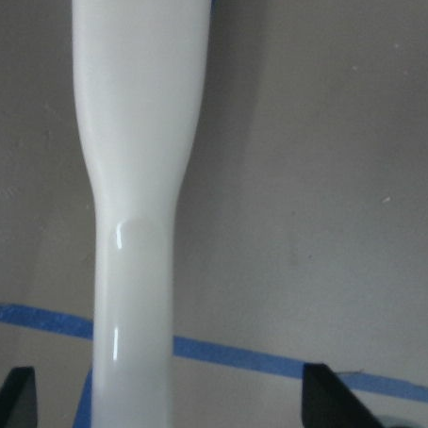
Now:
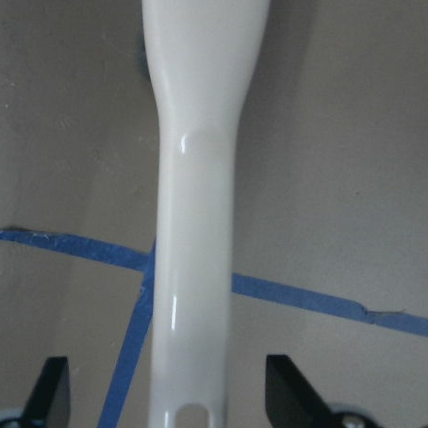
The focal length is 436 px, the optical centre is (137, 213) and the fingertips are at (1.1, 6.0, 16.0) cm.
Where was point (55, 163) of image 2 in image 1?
out of view
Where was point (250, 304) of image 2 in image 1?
[206, 369]
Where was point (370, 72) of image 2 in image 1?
[317, 137]
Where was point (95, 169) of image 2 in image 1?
[41, 238]
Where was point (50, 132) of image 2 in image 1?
out of view
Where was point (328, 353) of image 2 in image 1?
[289, 416]
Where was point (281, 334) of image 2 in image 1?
[239, 397]
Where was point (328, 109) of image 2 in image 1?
[276, 175]
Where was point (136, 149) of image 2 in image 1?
[83, 217]
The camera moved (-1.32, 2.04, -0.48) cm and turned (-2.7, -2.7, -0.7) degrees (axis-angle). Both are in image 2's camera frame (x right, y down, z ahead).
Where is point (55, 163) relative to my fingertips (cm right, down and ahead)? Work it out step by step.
Match in image 1: out of view, so can't triangulate
Estimated depth ≈ 18.6 cm
Right of the camera = (x − centre x) × depth / focal length = (55 − 137) × 18.6 / 436 = -3.5 cm
Down from the camera = (y − centre y) × depth / focal length = (163 − 213) × 18.6 / 436 = -2.1 cm
From the fingertips = (right, down, depth) − fingertips = (-3.5, -2.1, 18.6) − (1.1, 6.0, 16.0) = (-4.6, -8.1, 2.6) cm
Is that point where the fingertips would close? no
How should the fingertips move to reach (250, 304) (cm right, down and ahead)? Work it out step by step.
Match in image 1: (206, 369)
Lens distortion: small
Without the rotation = (206, 369) rotated by (2.7, 2.7, 0.7) degrees = (224, 348)
Shift in y = 348 − 304 = 44 px
Pixels from centre = 348 − 213 = 135 px
Depth = (focal length × move down − pixels from centre × move ahead) / shift = (436 × 2.04 − 135 × (-0.48)) / 44 = (889.44 − (-64.8)) / 44 = 954.24 / 44 = 21.7 cm
Right of the camera = (x − centre x) × depth / focal length = (250 − 137) × 21.7 / 436 = 5.6 cm
Down from the camera = (y − centre y) × depth / focal length = (304 − 213) × 21.7 / 436 = 4.5 cm
From the fingertips = (right, down, depth) − fingertips = (5.6, 4.5, 21.7) − (1.1, 6.0, 16.0) = (4.5, -1.5, 5.7) cm
Is that point where the fingertips would close? no
